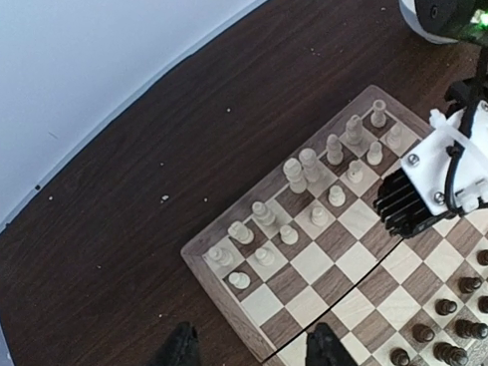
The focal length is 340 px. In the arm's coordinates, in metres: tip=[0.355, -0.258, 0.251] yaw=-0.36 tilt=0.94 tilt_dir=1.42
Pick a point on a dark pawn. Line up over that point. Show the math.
Dark pawn: pixel (455, 356)
Spot straight below the gripper: (317, 330)
Gap right in the picture ≈ 0.113 m
Gap up in the picture ≈ -0.032 m
Picture right, in the arm's axes = (cos(yaw), sin(yaw)) = (cos(-0.36), sin(-0.36)) = (0.936, -0.352)
Picture up, in the arm's axes = (-sin(yaw), cos(yaw)) = (0.352, 0.936)
Move = gap right × picture right + gap up × picture up = 0.113 × (0.936, -0.352) + (-0.032) × (0.352, 0.936) = (0.095, -0.070) m
New position = tip + move = (0.355, -0.258) + (0.095, -0.070) = (0.450, -0.328) m
Distance to move = √(0.095² + (-0.070)²) = 0.118 m
Already lined up (within 0.02 m)? 0.118 ≥ 0.02, so no
